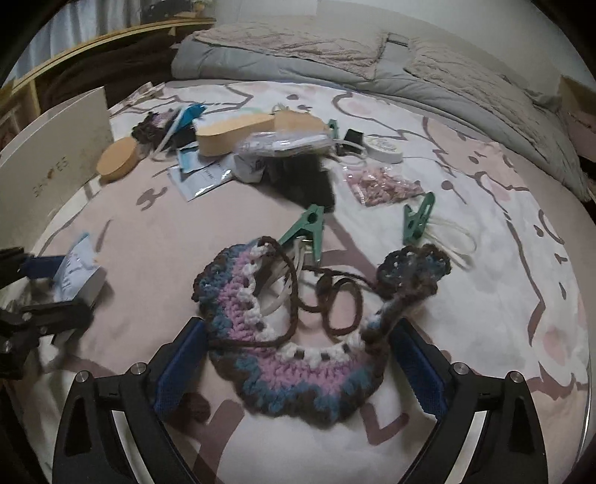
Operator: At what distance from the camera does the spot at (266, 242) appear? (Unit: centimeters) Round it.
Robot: Depth: 13 centimeters.
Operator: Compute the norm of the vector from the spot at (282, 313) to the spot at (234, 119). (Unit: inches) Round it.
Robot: roughly 8 inches
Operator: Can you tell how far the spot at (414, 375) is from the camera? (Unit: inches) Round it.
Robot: I'd say 3 inches.
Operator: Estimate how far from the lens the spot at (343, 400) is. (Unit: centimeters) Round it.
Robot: Roughly 8 centimeters.
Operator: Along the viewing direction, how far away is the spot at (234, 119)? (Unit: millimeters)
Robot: Looks like 215 millimeters.
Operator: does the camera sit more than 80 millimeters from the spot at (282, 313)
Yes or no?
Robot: Yes
